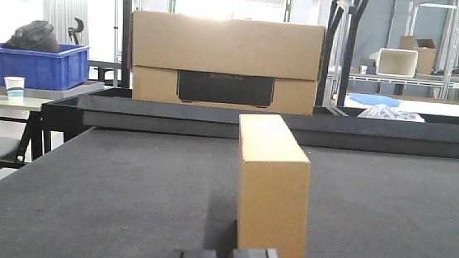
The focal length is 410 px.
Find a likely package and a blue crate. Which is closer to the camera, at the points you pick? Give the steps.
Likely package: pixel (234, 63), depth ≈ 101.7 cm
Blue crate: pixel (47, 71), depth ≈ 165.9 cm
Depths: 101.7 < 165.9
Closer to the camera: likely package
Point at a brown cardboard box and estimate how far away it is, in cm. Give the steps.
Pixel: (273, 169)
Edge pixels: (238, 203), (307, 204)
Apparent span = √((307 − 238)² + (204 − 203)²) = 69 px
True span ≈ 5.6 cm
Distance = focal length × true span / apparent span = 410 × 5.6 / 69 = 33.3 cm
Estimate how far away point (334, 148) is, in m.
1.036
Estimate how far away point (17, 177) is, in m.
0.683
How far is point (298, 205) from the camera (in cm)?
33.4
